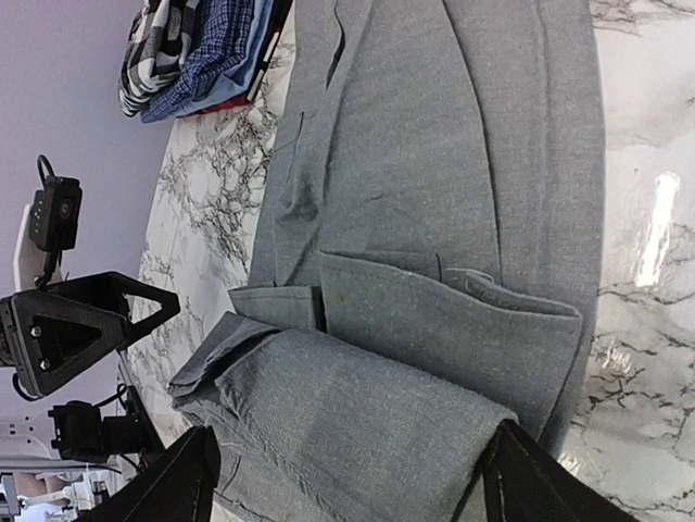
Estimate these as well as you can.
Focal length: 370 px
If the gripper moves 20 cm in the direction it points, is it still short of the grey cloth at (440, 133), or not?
No
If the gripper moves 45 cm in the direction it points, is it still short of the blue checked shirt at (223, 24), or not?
No
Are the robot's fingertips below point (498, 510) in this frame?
No.
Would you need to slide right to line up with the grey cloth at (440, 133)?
Yes
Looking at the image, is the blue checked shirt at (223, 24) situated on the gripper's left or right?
Left for the blue checked shirt at (223, 24).
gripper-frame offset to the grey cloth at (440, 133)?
The fingertips will meet the grey cloth at (440, 133) after a gripper-frame move of 4.8 cm to the right, 6.8 cm up and 11.5 cm forward.
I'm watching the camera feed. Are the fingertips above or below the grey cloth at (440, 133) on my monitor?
In the picture, the fingertips are below the grey cloth at (440, 133).
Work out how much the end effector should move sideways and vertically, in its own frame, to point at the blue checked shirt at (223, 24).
Move 11.3 cm to the left and 15.9 cm up.
